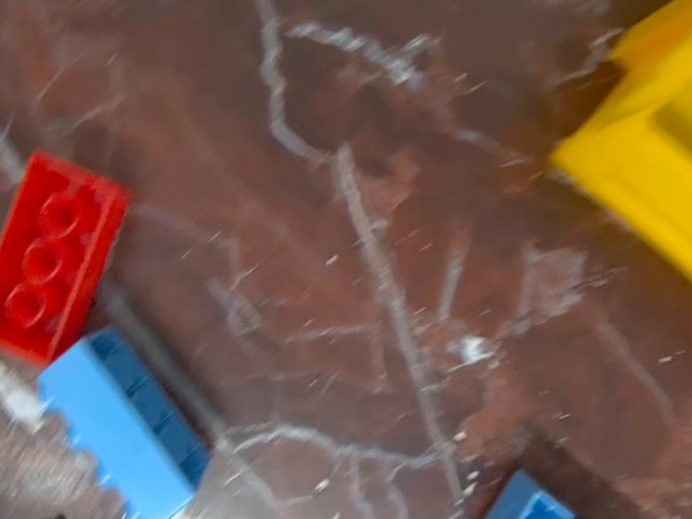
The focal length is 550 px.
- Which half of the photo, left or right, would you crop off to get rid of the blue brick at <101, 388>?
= left
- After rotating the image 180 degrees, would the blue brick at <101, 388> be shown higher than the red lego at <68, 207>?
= yes
